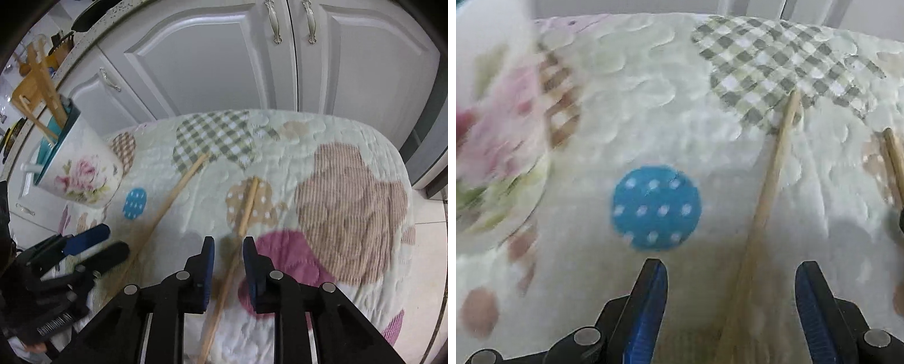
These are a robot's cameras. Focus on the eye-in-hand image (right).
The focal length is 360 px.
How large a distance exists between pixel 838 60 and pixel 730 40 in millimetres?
76

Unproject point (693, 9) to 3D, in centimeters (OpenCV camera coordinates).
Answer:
(1.3, -23.8, 45.4)

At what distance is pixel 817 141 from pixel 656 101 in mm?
91

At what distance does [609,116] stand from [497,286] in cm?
10.2

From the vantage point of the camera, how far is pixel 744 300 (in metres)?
0.145

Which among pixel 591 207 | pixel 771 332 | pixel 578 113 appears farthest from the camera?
pixel 578 113

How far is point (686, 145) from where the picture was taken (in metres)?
0.179

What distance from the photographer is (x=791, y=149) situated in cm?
18.2

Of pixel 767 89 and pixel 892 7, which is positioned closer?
pixel 767 89

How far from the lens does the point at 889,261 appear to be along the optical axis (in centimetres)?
15.5

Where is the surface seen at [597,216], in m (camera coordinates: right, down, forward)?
(-0.038, 0.015, 0.160)

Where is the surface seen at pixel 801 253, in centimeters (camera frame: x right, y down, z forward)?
(5.6, 3.3, 15.6)

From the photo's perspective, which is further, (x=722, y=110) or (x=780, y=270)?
(x=722, y=110)

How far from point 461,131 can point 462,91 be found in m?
0.013

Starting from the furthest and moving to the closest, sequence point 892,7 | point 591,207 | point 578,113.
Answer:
point 892,7 → point 578,113 → point 591,207

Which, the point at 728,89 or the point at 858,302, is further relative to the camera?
the point at 728,89

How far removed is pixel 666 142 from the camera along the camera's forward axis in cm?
17.9

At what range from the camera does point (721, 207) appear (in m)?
0.165

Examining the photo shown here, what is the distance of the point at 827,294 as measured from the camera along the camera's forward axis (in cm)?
9.3

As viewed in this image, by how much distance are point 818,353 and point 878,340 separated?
0.063 ft

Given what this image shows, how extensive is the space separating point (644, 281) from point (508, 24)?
86mm

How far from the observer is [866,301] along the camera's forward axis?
0.146 metres

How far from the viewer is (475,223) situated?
12.4 cm
